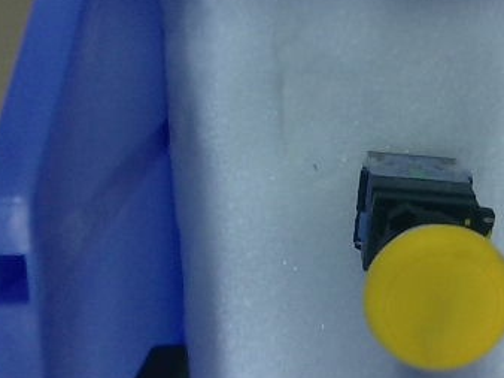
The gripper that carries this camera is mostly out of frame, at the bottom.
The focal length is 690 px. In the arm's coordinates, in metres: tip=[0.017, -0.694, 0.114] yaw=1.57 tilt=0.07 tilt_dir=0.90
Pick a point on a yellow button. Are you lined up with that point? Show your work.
Yellow button: pixel (440, 296)
Going straight down, the gripper lands at: (388, 335)
Error right in the picture ~ 0.013 m
Error up in the picture ~ 0.010 m
Picture right, in the arm's axes = (cos(yaw), sin(yaw)) = (cos(1.57), sin(1.57)) = (0.001, 1.000)
Picture up, in the arm's axes = (-sin(yaw), cos(yaw)) = (-1.000, 0.001)
Move = error right * picture right + error up * picture up = 0.013 * (0.001, 1.000) + 0.010 * (-1.000, 0.001) = (-0.010, 0.013) m
Target = tip + move = (0.017, -0.694) + (-0.010, 0.013) = (0.007, -0.681) m
Length of the move = sqrt((-0.010)**2 + 0.013**2) = 0.016 m
Lined up (within 0.02 m)? 0.016 < 0.02, so yes
